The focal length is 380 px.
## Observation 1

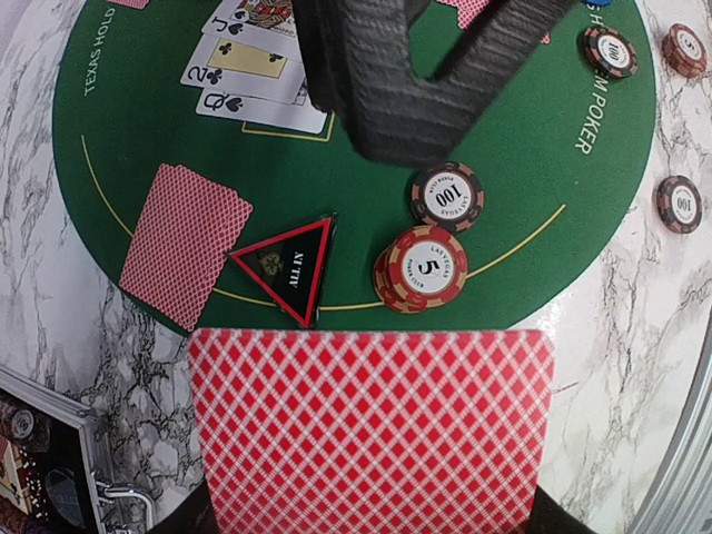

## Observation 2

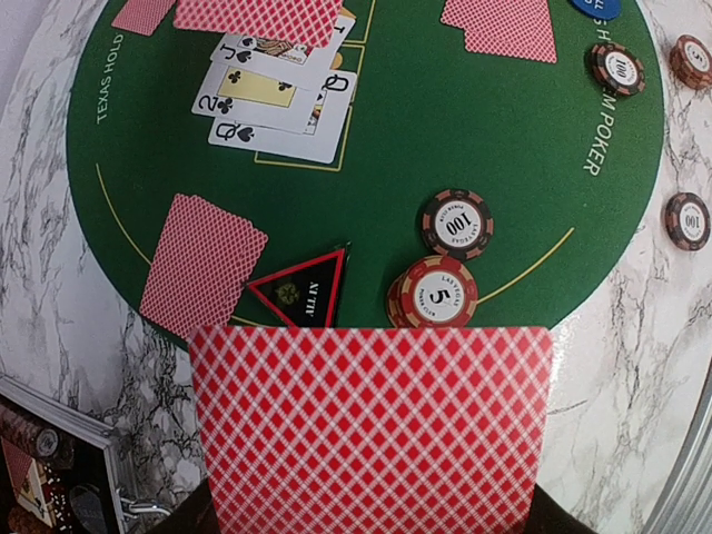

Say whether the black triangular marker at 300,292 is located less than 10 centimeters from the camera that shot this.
No.
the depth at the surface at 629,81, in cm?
18.3
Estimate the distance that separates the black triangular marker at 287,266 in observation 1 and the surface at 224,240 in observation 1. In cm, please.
4.6
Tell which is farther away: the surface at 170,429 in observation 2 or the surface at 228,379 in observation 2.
surface at 170,429 in observation 2
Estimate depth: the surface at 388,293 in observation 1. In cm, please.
19.9
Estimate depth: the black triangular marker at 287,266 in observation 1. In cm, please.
20.0
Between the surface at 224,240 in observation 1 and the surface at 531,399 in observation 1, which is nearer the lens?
surface at 531,399 in observation 1
